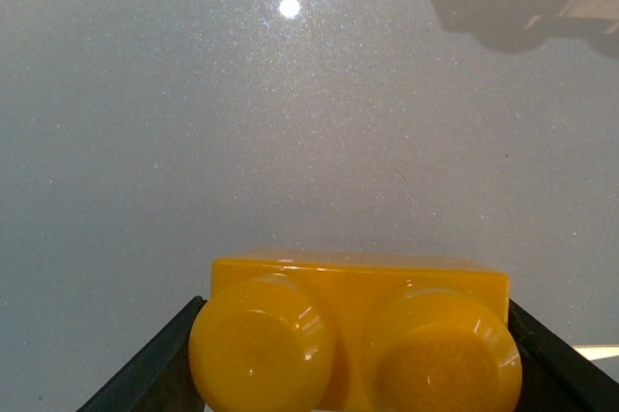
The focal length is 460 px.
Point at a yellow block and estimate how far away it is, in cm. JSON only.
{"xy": [402, 339], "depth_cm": 7.4}
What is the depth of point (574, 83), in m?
0.132
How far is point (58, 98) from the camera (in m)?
0.150
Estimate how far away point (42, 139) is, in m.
0.150
